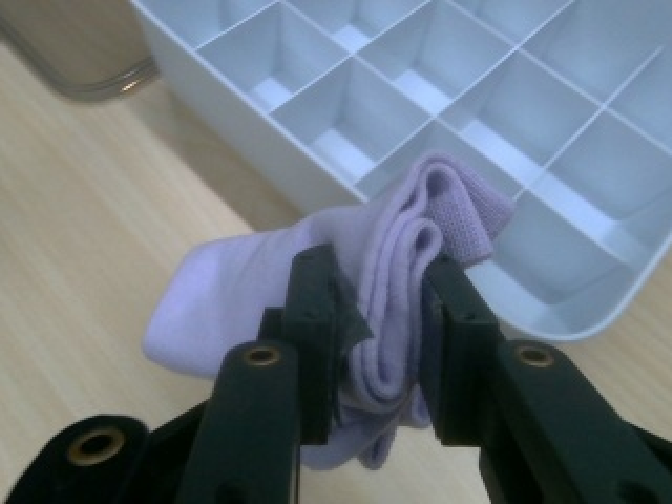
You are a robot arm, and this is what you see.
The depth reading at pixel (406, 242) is 9.1 centimeters.
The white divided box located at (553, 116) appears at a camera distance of 28.4 centimeters.
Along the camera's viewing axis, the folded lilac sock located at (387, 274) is 8.8 centimeters out.
